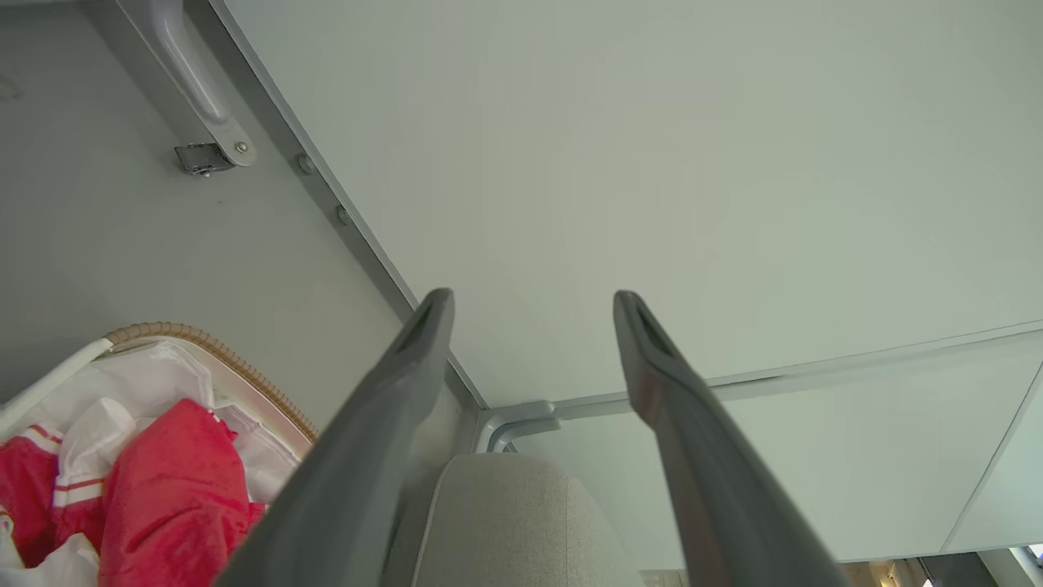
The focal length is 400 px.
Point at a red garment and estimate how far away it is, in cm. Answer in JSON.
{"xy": [175, 502], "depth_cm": 29.0}
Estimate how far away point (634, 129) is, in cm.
54.0
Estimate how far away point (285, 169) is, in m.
0.643
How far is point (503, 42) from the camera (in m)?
0.495
